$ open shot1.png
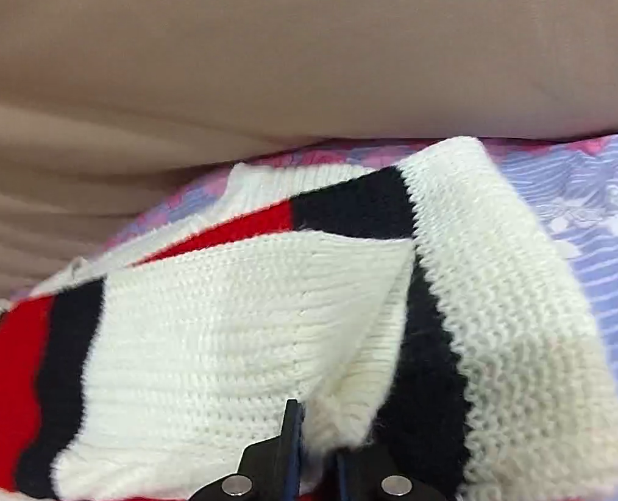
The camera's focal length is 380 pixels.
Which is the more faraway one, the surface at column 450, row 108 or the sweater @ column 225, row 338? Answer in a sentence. That's the surface at column 450, row 108.
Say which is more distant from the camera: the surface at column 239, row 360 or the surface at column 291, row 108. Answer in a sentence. The surface at column 291, row 108 is the more distant one.
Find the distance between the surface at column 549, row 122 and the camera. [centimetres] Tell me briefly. Looks like 19.9 cm.
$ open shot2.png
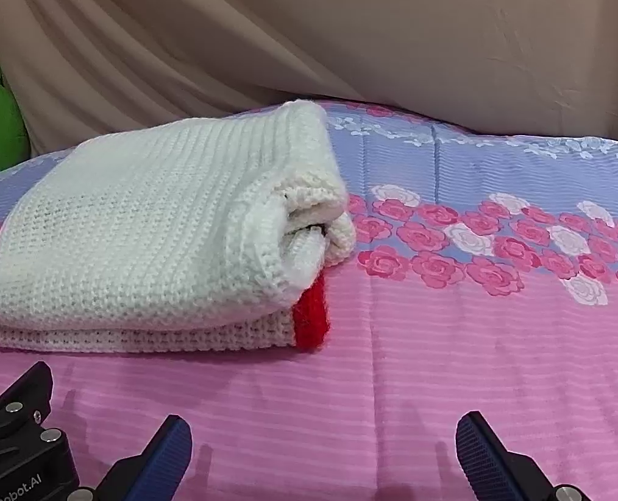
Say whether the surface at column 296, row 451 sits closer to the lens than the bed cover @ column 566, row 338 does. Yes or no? yes
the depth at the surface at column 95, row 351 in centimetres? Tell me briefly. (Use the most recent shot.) 16.6 cm or so.
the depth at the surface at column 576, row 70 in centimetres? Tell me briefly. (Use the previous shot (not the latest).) Maybe 16.8 cm.
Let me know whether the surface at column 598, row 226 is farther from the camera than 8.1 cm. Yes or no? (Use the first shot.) yes
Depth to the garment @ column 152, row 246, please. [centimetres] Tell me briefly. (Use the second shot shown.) Approximately 16.3 cm.
